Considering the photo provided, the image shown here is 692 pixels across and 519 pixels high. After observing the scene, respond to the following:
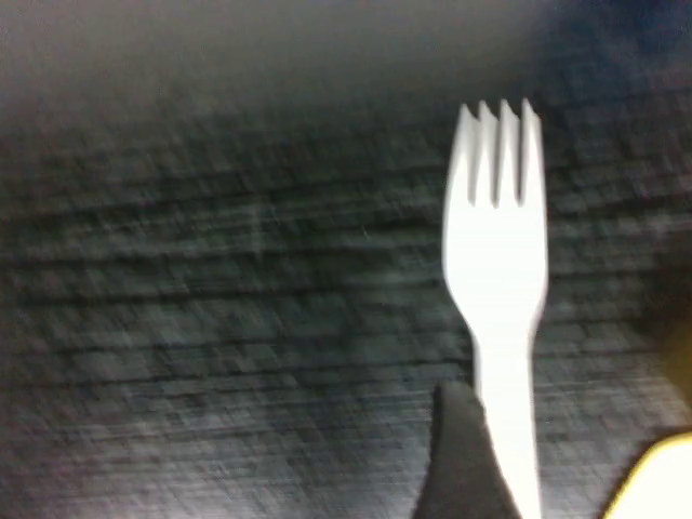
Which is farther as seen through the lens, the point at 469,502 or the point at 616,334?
the point at 616,334

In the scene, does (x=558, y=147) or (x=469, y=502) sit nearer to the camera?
(x=469, y=502)

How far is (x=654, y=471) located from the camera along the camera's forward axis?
17.9 cm

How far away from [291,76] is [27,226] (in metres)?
0.082

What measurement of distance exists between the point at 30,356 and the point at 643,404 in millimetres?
168

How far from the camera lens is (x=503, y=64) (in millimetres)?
173

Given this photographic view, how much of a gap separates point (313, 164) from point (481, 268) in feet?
0.173

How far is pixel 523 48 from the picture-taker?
0.172 metres

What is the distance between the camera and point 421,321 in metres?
0.178

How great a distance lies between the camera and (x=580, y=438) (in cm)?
17.9

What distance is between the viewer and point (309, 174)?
0.174 meters

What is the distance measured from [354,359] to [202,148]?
2.76 inches

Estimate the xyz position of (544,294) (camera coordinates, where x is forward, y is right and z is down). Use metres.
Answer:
(0.176, 0.054, 0.007)

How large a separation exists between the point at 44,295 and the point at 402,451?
10.7cm

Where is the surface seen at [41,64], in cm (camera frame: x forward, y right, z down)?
(17.6, -8.0, -5.5)

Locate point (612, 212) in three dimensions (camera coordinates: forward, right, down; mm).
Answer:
(174, 71, -15)

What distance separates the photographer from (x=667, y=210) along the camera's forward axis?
0.569 ft

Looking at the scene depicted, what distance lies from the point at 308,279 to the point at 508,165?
61 mm

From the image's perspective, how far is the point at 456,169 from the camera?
0.568 feet

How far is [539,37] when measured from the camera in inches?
6.76
